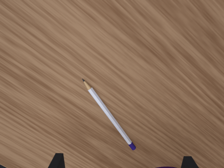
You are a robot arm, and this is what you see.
Between point (167, 82) and point (97, 147), the nearer to the camera turns out to be point (167, 82).
Seen from the camera, of point (29, 150) and point (94, 103) the further one is point (29, 150).
In camera coordinates, the pencil near (109, 115) has a depth of 8.1 inches.
The real-world distance between the pencil near (109, 115) and point (29, 150) is approximately 5.7 inches.
Along the camera's viewing axis, point (147, 69) is 7.3 inches out.
